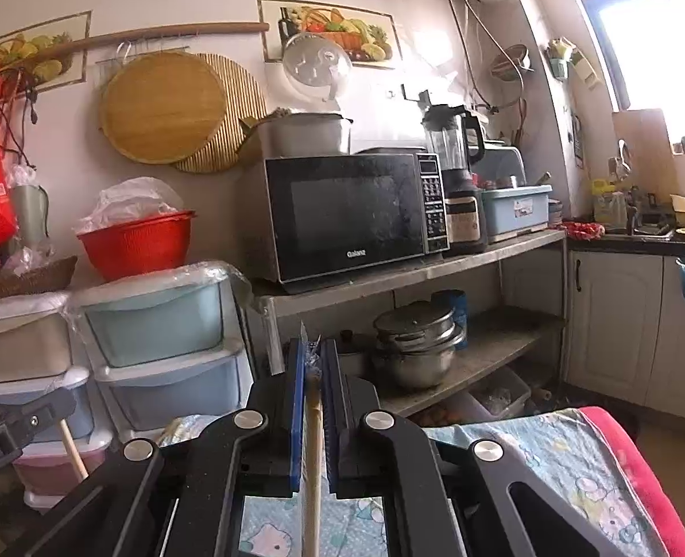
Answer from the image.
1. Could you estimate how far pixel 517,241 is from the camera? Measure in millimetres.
1072 millimetres
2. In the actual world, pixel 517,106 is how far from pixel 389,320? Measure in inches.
48.1 inches
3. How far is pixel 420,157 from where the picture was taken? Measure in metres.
0.846 metres
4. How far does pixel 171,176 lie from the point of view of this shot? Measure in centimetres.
88.8 centimetres
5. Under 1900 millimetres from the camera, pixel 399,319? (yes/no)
yes
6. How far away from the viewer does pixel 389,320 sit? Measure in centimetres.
98.7 centimetres
